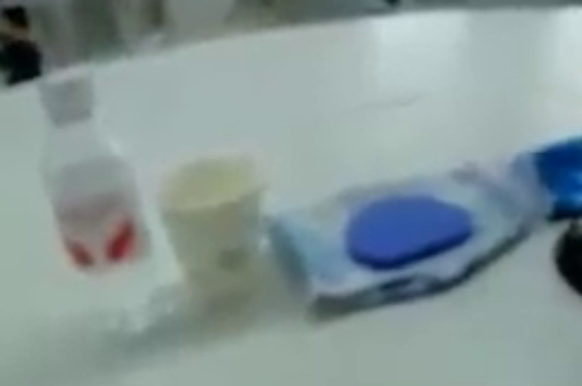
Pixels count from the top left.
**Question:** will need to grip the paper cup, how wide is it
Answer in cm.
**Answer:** 6.1 centimetres

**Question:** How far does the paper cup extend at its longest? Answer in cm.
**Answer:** 9.8 centimetres

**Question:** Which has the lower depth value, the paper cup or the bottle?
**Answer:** The bottle

